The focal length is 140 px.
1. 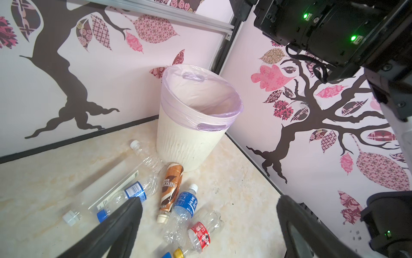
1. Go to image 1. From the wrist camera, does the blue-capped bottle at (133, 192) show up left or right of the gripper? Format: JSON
{"result": "left"}
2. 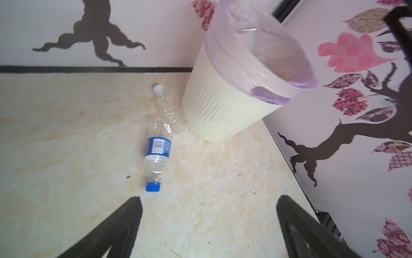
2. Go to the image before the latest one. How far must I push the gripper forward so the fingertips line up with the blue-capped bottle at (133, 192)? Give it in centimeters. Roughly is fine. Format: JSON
{"result_cm": 22}
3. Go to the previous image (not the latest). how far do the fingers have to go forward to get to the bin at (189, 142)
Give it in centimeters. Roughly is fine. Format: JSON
{"result_cm": 30}
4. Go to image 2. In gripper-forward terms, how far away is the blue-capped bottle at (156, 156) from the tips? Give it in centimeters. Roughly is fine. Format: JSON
{"result_cm": 21}
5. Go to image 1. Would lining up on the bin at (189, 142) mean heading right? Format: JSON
{"result": false}
